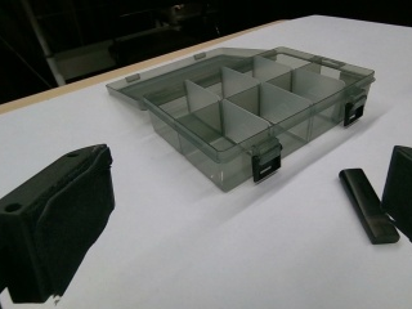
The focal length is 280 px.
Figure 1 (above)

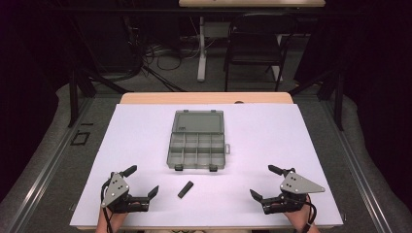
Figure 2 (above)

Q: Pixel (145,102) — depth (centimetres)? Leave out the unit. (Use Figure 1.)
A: 27.2
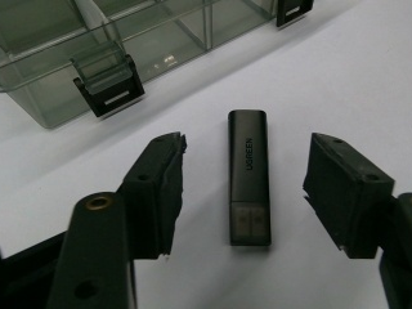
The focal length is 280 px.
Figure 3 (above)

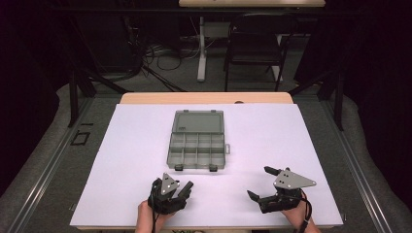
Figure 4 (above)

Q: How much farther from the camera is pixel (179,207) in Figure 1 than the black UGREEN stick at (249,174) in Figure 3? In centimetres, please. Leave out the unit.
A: 9.2
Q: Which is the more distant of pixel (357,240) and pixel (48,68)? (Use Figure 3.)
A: pixel (48,68)
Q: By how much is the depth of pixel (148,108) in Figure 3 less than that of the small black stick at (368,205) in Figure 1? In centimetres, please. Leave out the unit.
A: 3.1
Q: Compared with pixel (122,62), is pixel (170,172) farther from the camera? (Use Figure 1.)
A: No.
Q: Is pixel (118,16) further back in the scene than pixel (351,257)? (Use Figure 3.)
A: Yes.
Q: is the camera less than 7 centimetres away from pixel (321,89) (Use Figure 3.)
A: No.
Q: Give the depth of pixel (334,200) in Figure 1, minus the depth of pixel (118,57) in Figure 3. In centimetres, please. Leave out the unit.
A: 7.3
